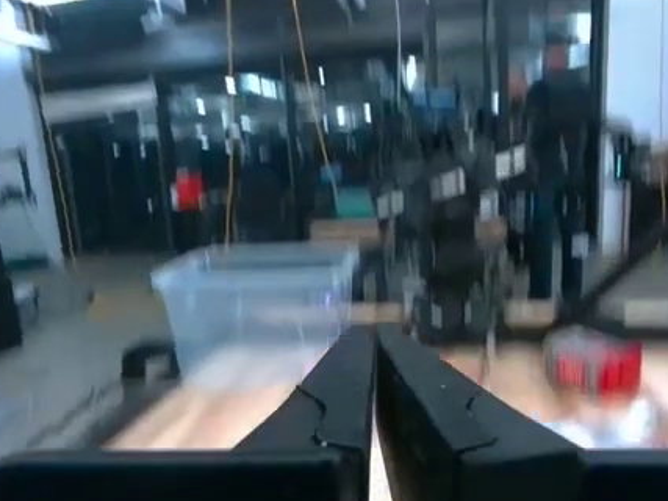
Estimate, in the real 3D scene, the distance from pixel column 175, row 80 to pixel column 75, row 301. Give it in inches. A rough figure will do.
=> 87 in
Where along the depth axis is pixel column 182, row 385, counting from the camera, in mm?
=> 667 mm
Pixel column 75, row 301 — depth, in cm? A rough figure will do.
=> 452 cm
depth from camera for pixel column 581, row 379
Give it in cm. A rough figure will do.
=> 57 cm
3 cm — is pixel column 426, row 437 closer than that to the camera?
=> no
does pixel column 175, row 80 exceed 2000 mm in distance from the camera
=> yes
